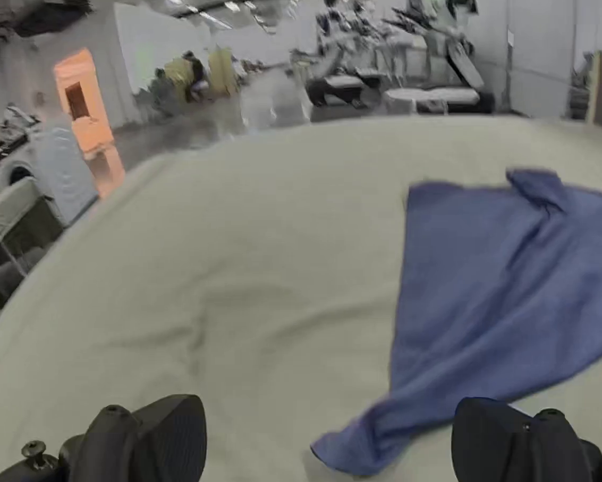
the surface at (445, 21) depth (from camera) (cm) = 196.3
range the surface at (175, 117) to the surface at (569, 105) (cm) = 665.3
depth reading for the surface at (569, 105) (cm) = 187.6
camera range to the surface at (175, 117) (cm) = 585.4
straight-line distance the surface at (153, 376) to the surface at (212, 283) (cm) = 13.8
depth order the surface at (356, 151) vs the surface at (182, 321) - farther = surface at (356, 151)
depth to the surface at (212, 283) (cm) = 36.5
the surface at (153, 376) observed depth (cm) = 25.7
